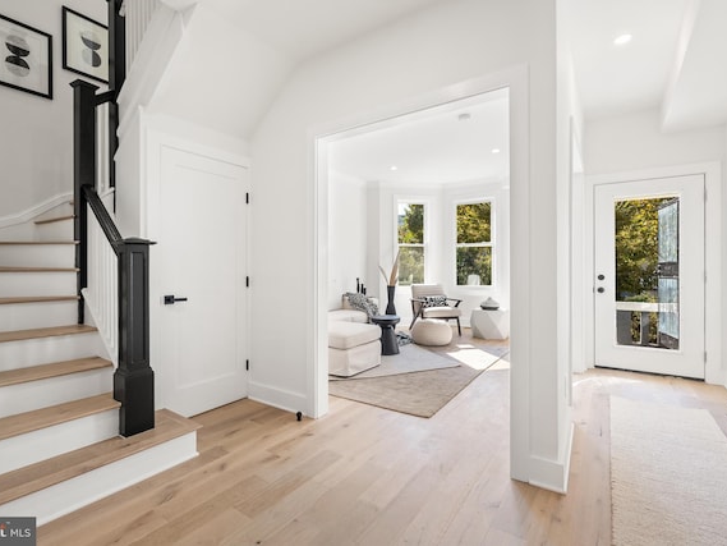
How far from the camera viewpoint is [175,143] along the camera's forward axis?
284 centimetres

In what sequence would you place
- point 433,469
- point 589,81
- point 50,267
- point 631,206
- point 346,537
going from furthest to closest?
1. point 631,206
2. point 589,81
3. point 50,267
4. point 433,469
5. point 346,537

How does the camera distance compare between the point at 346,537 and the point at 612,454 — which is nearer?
the point at 346,537

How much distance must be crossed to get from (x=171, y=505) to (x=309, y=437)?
953mm

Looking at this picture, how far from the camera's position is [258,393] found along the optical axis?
10.9 ft

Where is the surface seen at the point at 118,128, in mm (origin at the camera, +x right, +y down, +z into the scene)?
(-1920, -1129, 2875)

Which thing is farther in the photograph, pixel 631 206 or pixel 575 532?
pixel 631 206

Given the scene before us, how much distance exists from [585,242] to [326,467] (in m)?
3.86

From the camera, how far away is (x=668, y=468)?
7.40 feet

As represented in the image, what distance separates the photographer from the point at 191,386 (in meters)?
2.93

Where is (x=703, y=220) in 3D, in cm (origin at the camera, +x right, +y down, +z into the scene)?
(346, -54, 387)

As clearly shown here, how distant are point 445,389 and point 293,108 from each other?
289 centimetres

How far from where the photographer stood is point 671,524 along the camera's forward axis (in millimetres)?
1764

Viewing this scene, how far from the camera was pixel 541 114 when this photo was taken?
202 centimetres

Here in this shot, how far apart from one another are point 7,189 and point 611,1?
191 inches

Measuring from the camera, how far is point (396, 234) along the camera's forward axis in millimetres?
7601

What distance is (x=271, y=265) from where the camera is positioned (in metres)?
3.26

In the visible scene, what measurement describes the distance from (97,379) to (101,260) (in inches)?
30.3

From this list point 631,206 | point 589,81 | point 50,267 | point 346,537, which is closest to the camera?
point 346,537

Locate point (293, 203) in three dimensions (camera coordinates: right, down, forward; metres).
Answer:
(-0.59, -0.58, 3.10)

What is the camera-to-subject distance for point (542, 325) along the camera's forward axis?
2040 mm

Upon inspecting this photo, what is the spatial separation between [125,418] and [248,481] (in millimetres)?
813
